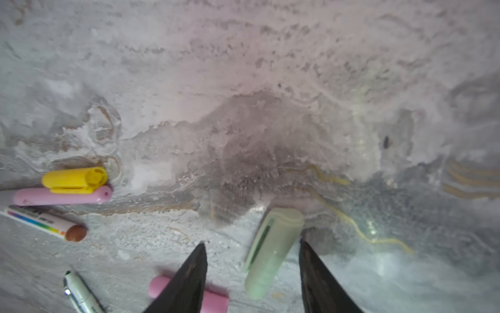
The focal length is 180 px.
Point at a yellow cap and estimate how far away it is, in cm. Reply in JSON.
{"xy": [72, 178], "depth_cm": 10.4}
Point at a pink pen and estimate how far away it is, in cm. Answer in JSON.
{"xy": [59, 195], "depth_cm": 11.5}
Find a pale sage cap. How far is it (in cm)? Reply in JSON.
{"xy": [273, 249], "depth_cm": 9.1}
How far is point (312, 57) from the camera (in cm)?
6.6
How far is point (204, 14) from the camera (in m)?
0.069
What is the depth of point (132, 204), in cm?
11.5
